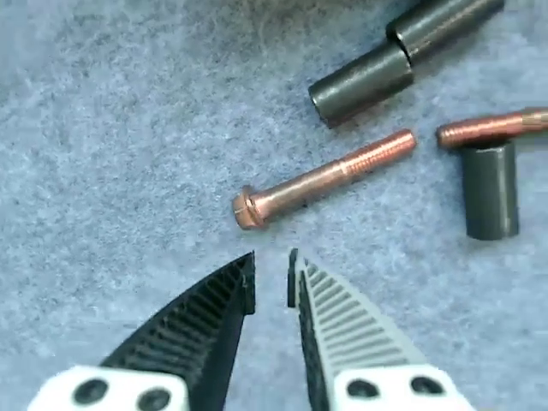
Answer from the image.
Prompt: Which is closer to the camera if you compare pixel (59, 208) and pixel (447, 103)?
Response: pixel (447, 103)

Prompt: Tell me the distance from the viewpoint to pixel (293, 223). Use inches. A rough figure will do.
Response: 6

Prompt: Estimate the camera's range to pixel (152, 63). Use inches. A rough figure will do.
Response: 6

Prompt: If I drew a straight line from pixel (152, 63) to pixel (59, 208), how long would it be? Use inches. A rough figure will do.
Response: 3

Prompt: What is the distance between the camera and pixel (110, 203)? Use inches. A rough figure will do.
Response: 7

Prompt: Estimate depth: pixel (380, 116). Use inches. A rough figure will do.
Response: 6

